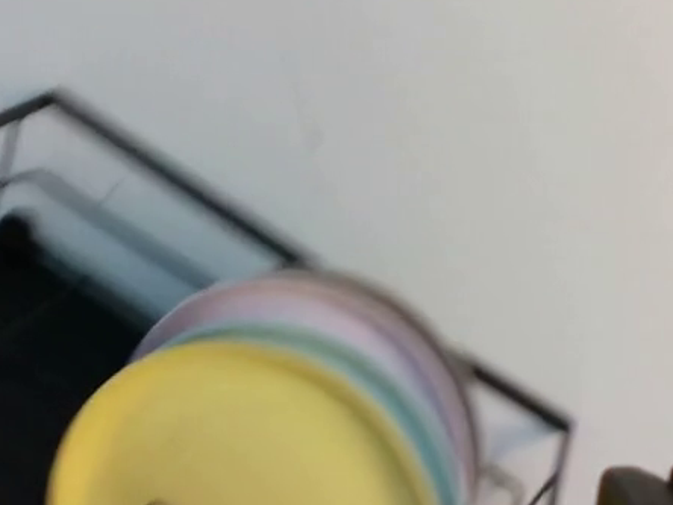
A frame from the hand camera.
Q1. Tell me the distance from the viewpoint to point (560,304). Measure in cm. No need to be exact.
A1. 56 centimetres

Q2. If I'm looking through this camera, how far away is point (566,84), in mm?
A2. 514 millimetres

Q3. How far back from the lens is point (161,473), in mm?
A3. 417 millimetres

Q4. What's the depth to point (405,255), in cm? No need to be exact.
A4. 58 centimetres

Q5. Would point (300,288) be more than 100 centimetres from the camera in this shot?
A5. No

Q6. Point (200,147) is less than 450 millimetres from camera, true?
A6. No

